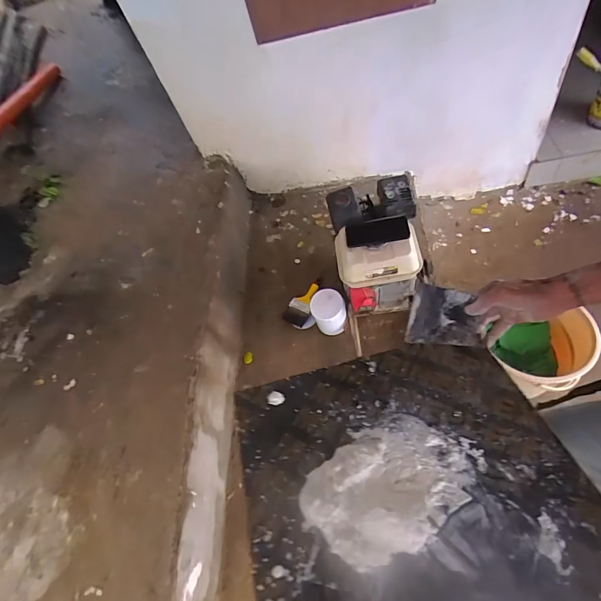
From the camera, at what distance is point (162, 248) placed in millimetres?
1403

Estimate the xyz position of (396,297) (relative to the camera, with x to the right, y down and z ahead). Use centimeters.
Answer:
(32.6, -0.9, 123.4)

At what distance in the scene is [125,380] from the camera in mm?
1115

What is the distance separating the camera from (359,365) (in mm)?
567

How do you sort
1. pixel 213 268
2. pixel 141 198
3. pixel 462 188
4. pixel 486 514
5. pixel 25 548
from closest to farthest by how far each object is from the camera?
1. pixel 486 514
2. pixel 25 548
3. pixel 213 268
4. pixel 141 198
5. pixel 462 188

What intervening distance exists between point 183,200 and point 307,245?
0.546 metres

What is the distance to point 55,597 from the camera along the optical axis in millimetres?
858

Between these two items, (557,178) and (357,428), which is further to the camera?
(557,178)

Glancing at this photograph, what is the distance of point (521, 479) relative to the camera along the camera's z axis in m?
0.424

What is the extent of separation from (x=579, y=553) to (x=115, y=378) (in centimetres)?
115.7

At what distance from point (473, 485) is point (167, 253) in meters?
1.263

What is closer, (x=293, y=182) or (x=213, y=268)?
(x=213, y=268)

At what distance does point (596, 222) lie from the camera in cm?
155.0

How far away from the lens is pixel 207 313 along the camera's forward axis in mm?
1266

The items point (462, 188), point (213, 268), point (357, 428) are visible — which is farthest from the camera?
point (462, 188)

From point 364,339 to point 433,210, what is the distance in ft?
2.731

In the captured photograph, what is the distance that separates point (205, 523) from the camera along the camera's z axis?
1002 mm

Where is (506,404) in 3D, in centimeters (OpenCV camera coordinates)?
(27.9, 14.1, 48.8)

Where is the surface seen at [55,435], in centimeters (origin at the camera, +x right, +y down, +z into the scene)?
(-72.8, 40.1, 107.7)

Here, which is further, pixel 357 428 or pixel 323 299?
pixel 323 299

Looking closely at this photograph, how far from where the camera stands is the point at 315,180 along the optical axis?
5.737 ft

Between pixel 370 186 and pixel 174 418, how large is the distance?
1225 millimetres

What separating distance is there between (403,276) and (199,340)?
0.657 metres
